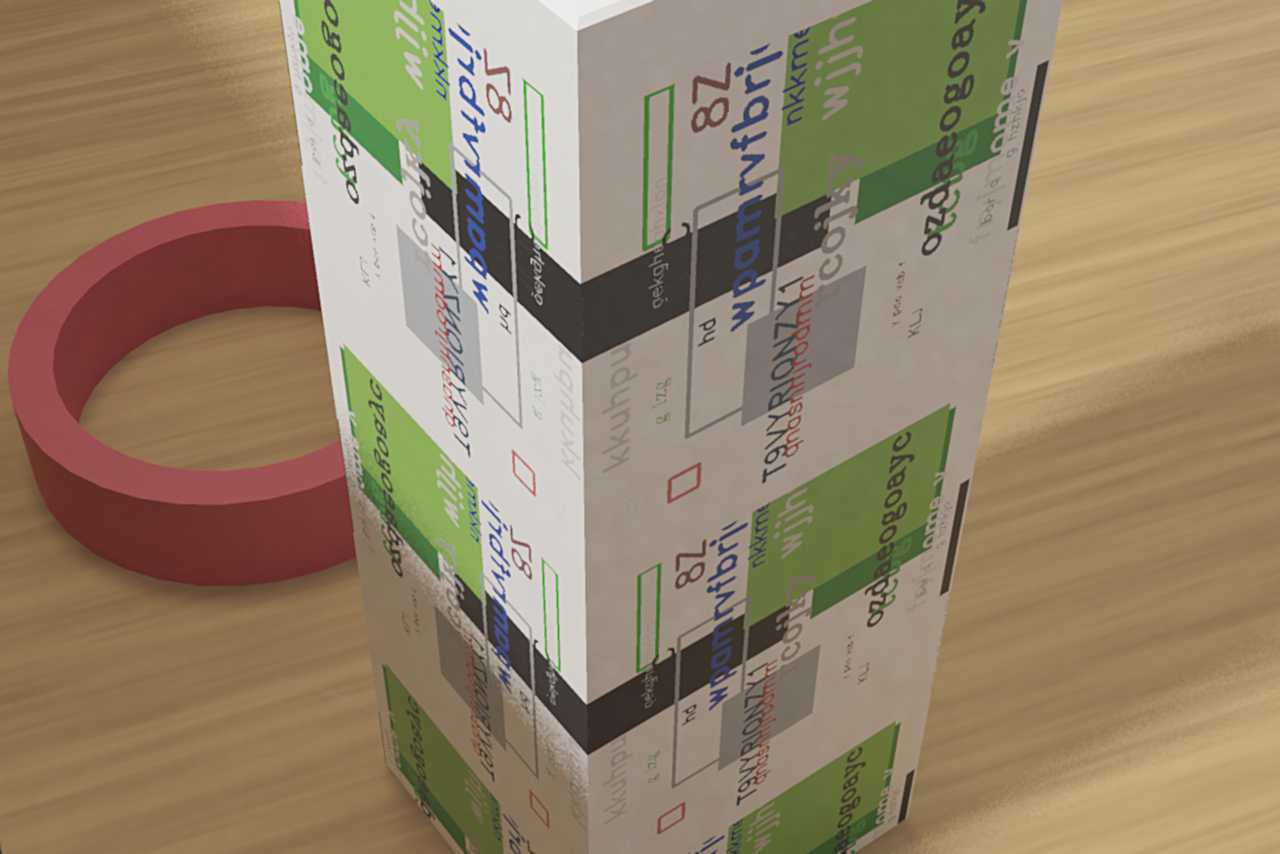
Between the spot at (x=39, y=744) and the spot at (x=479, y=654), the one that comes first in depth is the spot at (x=479, y=654).
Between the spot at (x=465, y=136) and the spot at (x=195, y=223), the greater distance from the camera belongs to the spot at (x=195, y=223).
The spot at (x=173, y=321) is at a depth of 440 mm.
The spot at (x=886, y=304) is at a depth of 244 mm.
